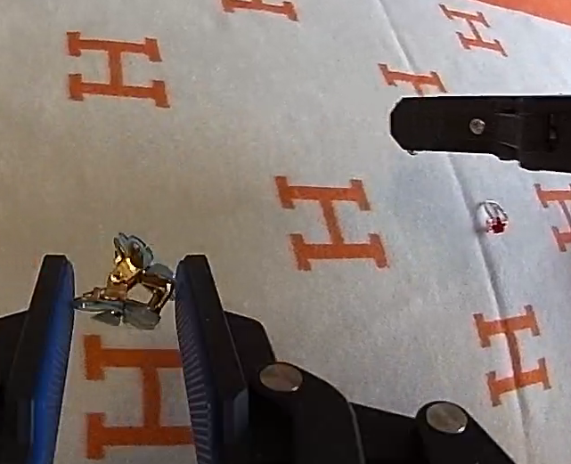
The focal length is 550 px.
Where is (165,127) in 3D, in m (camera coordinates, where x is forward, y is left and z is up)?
(0.233, 0.052, 0.046)

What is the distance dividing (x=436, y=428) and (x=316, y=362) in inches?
5.36

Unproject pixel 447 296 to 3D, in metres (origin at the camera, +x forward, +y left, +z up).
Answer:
(0.250, -0.077, -0.031)

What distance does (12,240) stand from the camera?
185mm

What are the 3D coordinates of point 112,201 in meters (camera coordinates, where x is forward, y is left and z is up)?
(0.208, 0.068, 0.011)

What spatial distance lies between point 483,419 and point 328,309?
0.09 metres

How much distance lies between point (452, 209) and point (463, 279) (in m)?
0.04

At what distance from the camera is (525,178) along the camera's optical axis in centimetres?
31.1

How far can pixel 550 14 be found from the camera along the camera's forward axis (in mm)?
439

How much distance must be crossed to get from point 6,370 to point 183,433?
113 mm

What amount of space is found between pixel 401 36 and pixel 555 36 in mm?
196

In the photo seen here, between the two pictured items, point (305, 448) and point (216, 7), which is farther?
point (216, 7)

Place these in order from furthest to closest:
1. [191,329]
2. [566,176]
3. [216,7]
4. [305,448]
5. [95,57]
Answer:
1. [566,176]
2. [216,7]
3. [95,57]
4. [191,329]
5. [305,448]

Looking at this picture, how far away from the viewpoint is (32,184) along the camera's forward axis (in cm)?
19.7

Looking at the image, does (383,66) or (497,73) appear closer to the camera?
(383,66)

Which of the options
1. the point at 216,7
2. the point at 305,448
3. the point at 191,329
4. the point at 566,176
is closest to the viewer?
the point at 305,448

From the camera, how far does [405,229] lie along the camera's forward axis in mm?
258

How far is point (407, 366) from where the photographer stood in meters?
0.23

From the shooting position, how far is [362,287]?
0.772 ft

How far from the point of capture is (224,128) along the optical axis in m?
0.24

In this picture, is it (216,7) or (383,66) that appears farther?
(383,66)

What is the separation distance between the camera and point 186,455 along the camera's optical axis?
0.18 meters

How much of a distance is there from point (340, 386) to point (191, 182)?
104mm
